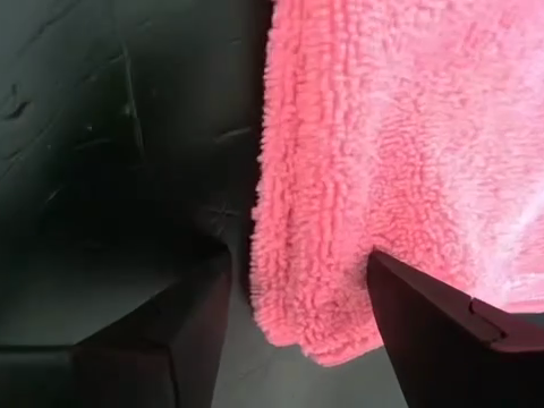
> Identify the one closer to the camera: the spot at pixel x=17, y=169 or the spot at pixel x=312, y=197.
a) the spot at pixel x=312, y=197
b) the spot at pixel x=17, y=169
b
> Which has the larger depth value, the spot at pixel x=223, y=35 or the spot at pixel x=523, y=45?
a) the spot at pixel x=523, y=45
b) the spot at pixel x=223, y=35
a
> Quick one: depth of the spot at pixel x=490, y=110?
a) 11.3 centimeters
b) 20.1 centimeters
a
